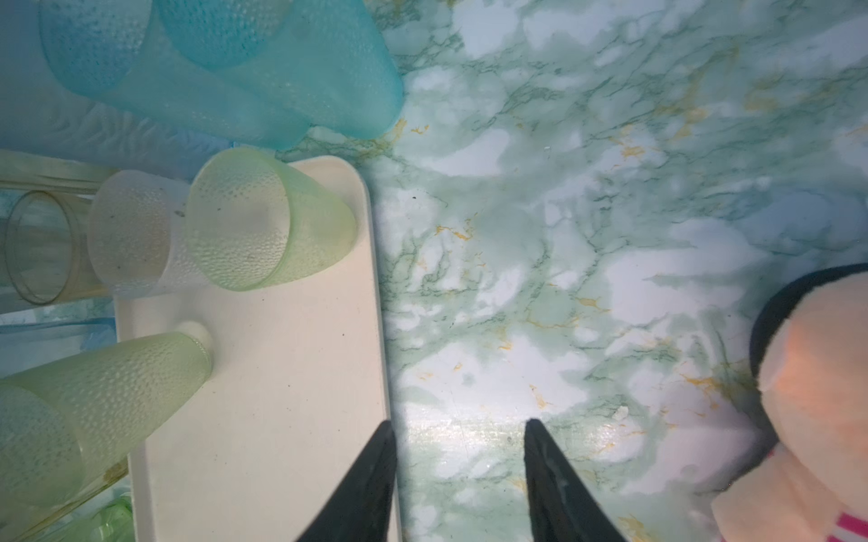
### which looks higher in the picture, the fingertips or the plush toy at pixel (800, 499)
the fingertips

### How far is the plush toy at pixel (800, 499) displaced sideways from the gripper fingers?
15.1 cm to the right

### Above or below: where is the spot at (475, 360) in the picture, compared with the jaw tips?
above

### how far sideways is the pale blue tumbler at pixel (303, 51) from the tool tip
6.6 cm to the left

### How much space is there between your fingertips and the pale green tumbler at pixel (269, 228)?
13.7 cm

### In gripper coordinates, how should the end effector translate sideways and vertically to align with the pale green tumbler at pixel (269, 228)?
9.8 cm to the left, 3.0 cm up

